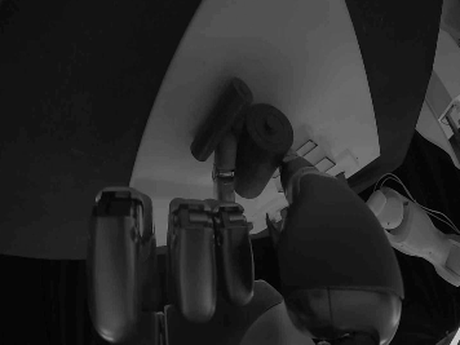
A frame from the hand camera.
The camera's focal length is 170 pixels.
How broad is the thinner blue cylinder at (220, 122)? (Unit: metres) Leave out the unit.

0.015

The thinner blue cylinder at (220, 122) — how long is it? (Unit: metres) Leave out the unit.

0.050

